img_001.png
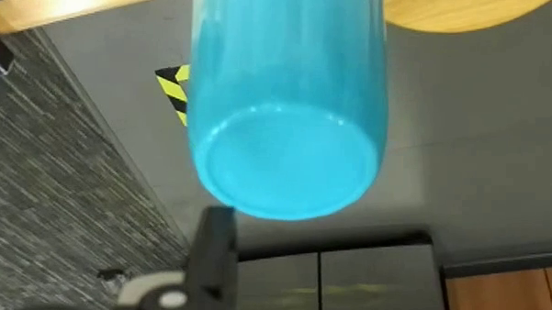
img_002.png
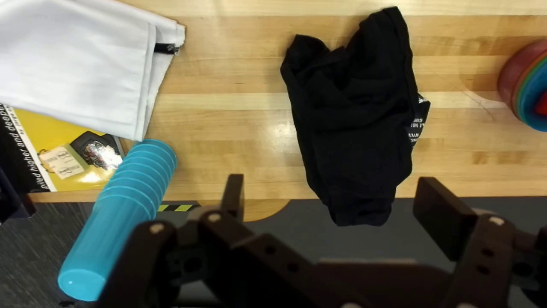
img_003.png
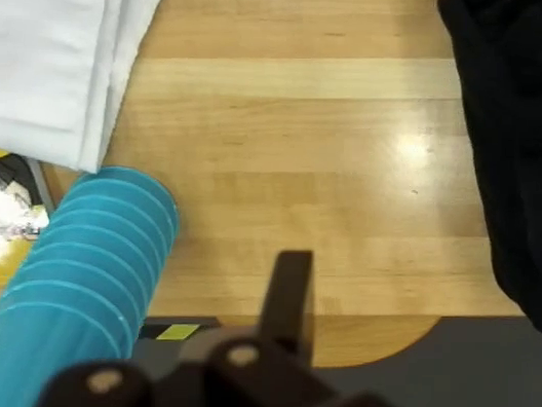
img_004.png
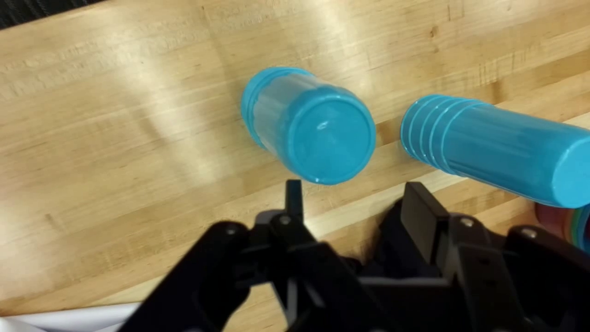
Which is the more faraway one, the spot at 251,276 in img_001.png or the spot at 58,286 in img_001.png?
spot at 58,286 in img_001.png
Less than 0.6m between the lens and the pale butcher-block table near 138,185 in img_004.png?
yep
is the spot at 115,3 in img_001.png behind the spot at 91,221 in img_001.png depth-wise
nope
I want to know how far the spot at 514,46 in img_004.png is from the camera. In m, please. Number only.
0.37
